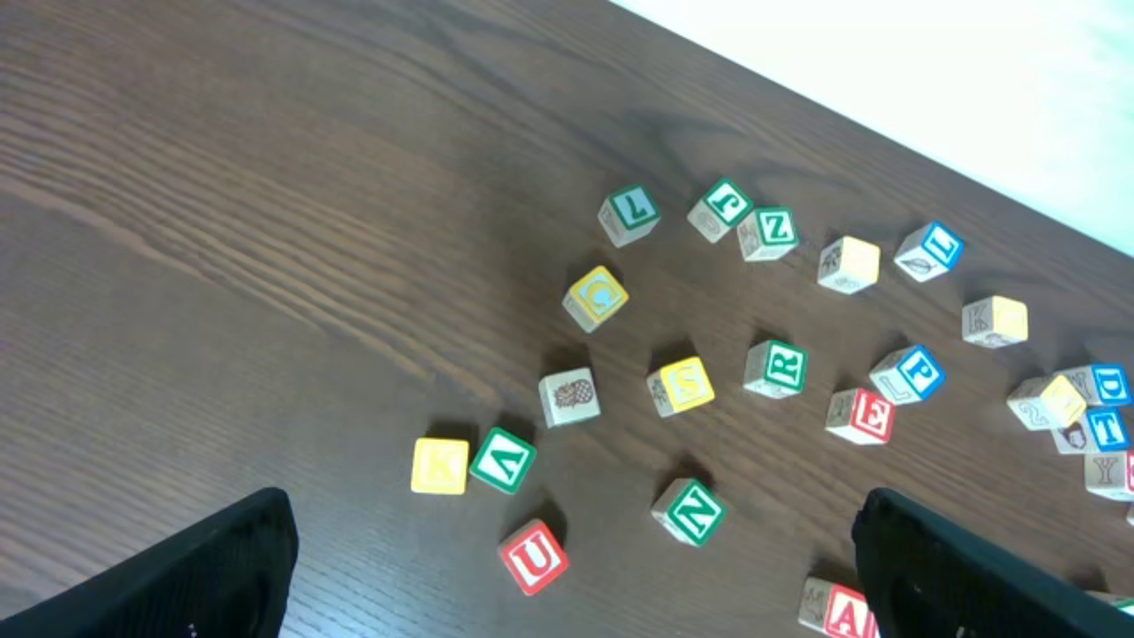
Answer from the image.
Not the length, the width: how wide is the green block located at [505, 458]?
My estimate is 2.9 centimetres.
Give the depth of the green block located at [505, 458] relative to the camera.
I'd estimate 34.0 centimetres.
